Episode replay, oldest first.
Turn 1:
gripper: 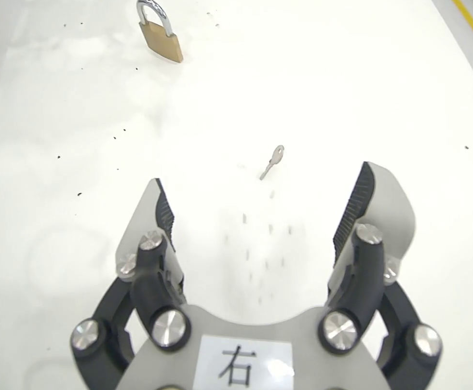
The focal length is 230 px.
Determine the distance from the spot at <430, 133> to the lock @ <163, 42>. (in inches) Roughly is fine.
12

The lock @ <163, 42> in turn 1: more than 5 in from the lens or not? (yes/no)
Yes

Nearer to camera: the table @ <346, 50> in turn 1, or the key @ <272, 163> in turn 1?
key

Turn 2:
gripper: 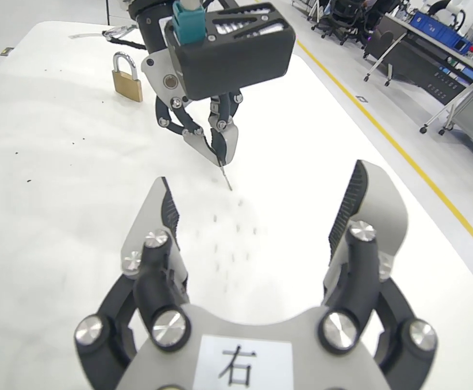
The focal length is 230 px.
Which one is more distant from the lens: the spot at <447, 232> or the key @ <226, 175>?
spot at <447, 232>

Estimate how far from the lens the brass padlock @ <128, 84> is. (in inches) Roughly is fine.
12

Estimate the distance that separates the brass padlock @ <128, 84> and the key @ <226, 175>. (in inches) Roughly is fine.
8

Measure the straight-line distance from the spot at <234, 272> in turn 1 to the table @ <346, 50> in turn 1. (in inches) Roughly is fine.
11

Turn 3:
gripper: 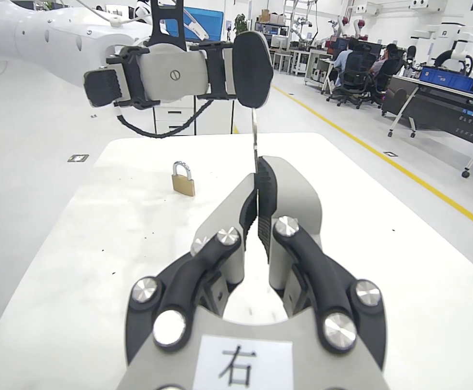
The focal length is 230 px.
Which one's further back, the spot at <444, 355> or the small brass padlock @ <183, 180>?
small brass padlock @ <183, 180>

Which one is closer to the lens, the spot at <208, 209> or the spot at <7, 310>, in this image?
spot at <7, 310>

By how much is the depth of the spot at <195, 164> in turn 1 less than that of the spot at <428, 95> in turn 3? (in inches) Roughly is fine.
88

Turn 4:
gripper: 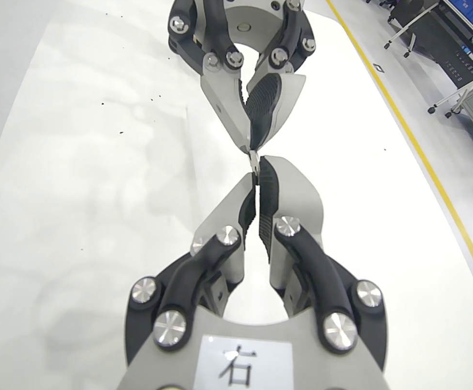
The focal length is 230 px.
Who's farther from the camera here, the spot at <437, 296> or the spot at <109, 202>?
spot at <437, 296>

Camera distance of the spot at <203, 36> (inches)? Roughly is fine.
4

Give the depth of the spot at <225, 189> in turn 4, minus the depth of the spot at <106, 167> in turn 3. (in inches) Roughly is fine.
-9

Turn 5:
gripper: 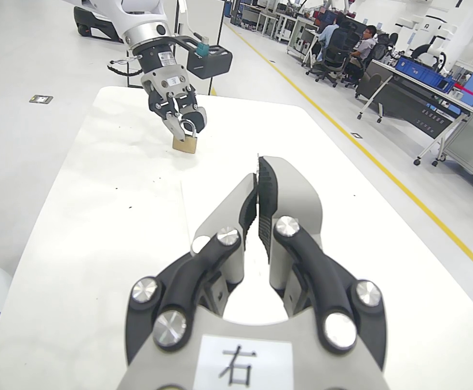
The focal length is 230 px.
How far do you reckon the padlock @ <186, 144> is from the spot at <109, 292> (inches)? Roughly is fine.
11

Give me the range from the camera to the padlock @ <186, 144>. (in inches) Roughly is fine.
17

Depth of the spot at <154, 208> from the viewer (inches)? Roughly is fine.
14

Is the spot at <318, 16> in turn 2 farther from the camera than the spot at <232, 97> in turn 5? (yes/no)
Yes

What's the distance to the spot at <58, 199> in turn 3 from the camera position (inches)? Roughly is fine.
52

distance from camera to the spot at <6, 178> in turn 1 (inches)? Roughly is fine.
8

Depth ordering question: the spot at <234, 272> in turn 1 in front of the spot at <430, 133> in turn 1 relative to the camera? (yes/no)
Yes

